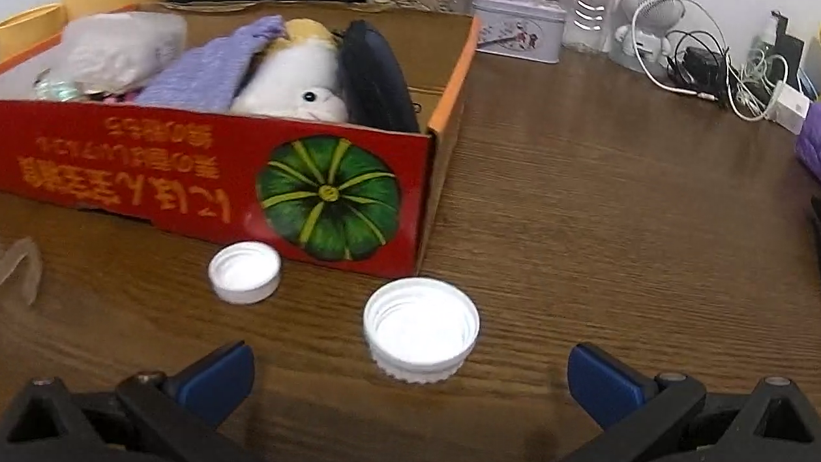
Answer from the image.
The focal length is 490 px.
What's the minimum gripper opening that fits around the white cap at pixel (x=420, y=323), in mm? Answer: 40
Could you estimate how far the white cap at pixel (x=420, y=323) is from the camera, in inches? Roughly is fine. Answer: 7
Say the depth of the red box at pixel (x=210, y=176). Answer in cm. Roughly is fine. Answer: 19
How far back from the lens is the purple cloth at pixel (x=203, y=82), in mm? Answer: 257
